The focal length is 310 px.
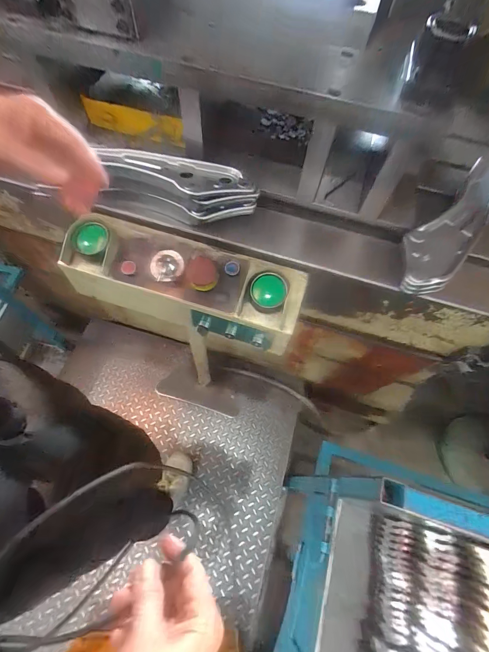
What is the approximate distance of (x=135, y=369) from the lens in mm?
1293

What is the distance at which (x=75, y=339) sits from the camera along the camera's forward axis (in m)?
1.376

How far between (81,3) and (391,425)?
7.230 ft

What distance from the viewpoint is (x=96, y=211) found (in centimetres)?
66.5

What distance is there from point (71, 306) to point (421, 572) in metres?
1.518

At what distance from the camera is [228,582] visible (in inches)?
39.30

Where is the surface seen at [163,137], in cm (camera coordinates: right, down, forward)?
(-18.1, -42.4, 68.5)

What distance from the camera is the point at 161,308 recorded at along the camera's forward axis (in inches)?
27.13

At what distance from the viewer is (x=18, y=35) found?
55.6cm

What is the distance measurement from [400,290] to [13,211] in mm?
926

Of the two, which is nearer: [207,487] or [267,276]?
[267,276]

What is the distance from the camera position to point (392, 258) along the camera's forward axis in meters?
0.640

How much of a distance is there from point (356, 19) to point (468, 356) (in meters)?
0.705

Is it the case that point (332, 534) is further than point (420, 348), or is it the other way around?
point (420, 348)

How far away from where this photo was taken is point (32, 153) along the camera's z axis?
27.1 cm

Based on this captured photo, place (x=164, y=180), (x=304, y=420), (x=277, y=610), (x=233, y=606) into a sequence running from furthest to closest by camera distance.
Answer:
(x=304, y=420), (x=277, y=610), (x=233, y=606), (x=164, y=180)

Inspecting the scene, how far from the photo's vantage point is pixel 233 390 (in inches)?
50.07

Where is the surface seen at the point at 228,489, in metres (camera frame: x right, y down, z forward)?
(-0.060, 0.597, 1.115)

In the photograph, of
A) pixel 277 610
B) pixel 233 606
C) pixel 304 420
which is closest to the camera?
pixel 233 606

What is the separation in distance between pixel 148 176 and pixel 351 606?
1.054 meters

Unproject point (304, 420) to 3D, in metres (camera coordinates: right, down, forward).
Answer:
(0.317, 0.497, 1.610)

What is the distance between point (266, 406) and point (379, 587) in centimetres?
65.4

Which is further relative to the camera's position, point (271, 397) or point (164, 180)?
point (271, 397)
